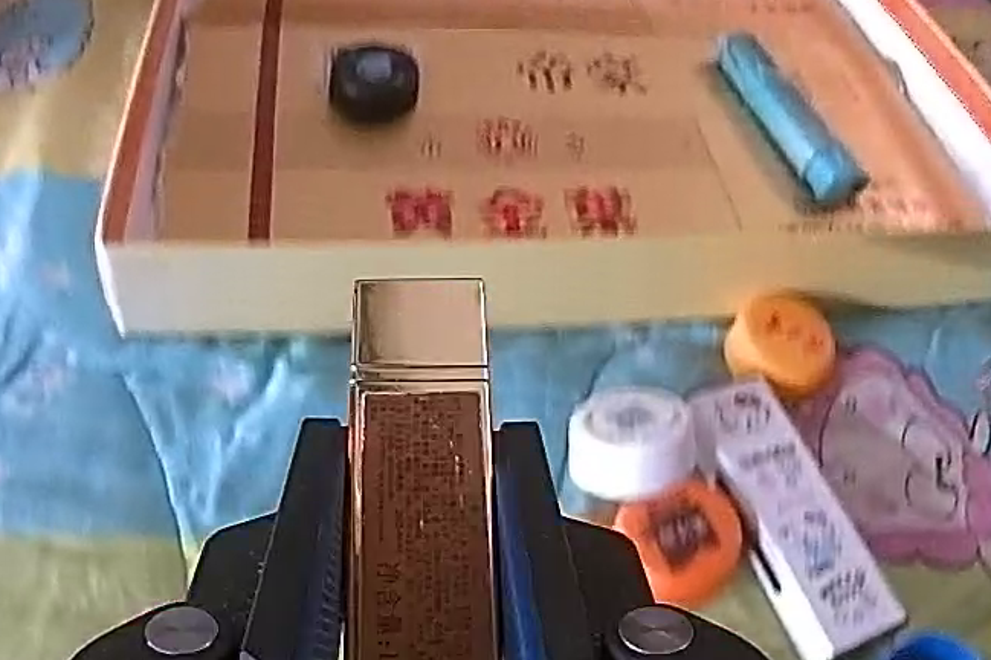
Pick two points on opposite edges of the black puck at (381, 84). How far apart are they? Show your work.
True size ≈ 3.0 cm
Endpoints: (327, 84), (420, 84)
Size in the image = 420 - 327 = 93 px
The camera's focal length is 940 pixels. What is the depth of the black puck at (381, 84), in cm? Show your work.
Depth = focal length * true size / size in the image = 940 * 3.0 / 93 = 30.3 cm
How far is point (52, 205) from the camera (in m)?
0.28
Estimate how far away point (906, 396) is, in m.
0.24
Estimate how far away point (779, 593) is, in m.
0.19
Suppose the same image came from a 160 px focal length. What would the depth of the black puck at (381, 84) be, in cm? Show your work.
Depth = focal length * true size / size in the image = 160 * 3.0 / 93 = 5.2 cm
